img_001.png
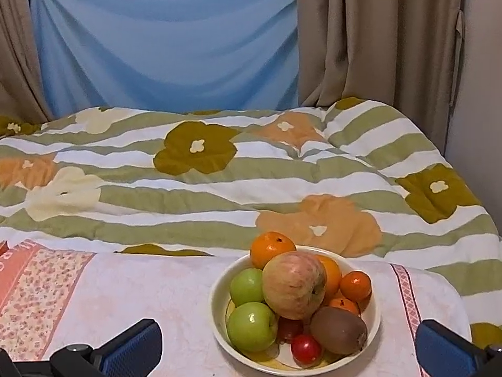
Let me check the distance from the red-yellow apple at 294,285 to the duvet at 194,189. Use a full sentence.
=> The duvet at 194,189 lies at a distance from the red-yellow apple at 294,285 of about 26.8 inches.
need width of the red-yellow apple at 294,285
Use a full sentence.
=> The red-yellow apple at 294,285 is roughly 2.7 inches across.
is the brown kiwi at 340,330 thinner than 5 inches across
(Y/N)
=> Y
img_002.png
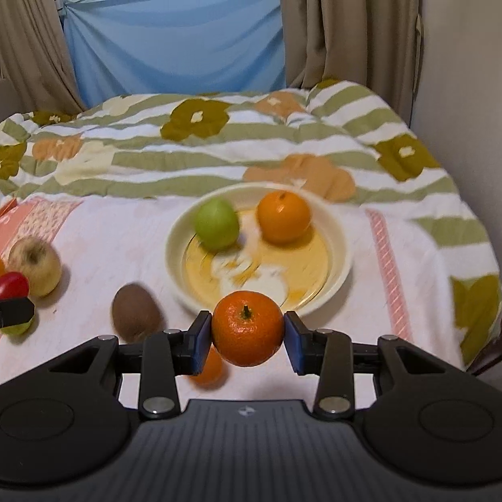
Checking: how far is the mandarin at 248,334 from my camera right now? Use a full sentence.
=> Relative to the camera, the mandarin at 248,334 sits at a depth of 4.8 inches.
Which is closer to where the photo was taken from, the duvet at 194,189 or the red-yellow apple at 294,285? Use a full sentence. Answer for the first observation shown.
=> Between the duvet at 194,189 and the red-yellow apple at 294,285, the one more in the foreground is the red-yellow apple.
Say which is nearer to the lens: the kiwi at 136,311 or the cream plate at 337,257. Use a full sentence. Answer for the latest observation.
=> Comparing the kiwi at 136,311 and the cream plate at 337,257, the smaller distance from the camera belongs to the kiwi.
